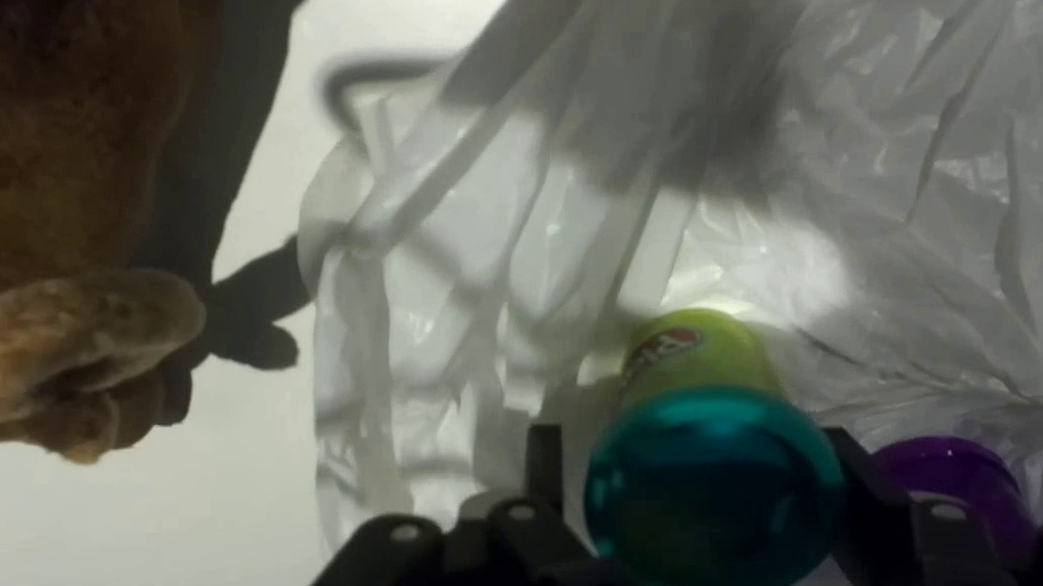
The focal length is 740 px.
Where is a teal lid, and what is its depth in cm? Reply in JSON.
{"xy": [711, 504], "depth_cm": 14.2}
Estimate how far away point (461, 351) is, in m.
0.162
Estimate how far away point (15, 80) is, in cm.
11.7
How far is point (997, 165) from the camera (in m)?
0.157
